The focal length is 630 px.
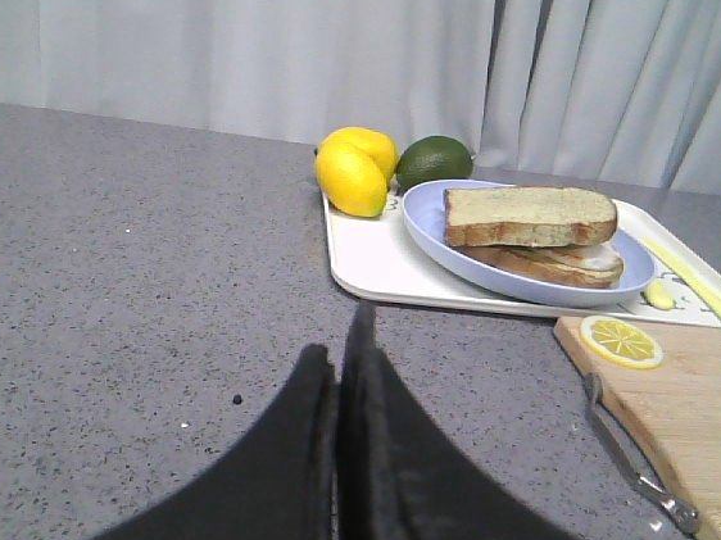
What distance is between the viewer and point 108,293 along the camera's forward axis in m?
0.427

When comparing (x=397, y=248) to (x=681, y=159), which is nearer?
(x=397, y=248)

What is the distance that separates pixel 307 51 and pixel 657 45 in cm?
42.5

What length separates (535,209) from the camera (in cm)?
53.4

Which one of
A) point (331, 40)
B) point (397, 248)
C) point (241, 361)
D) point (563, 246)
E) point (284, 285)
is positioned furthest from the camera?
point (331, 40)

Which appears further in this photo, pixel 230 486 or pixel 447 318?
pixel 447 318

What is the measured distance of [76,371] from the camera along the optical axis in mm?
357

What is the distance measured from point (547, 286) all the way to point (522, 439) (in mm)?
139

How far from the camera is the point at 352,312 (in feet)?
1.509

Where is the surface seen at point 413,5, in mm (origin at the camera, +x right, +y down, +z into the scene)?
(61, -304, 717)

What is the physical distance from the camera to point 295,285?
0.478 m

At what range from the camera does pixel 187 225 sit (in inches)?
21.04

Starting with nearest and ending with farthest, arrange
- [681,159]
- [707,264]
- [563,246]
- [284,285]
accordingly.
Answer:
[284,285]
[563,246]
[707,264]
[681,159]

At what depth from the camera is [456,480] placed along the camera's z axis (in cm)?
7.3

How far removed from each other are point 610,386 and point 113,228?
1.267 ft

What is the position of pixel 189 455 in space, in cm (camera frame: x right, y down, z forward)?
(-8.6, 9.3, 32.0)

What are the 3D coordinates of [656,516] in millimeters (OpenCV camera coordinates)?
(155, 129, 340)

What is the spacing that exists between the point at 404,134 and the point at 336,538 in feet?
2.420

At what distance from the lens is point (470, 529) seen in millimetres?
63

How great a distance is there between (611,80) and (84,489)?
0.750m

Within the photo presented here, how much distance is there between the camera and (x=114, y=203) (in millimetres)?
546

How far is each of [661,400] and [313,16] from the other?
53.7 cm
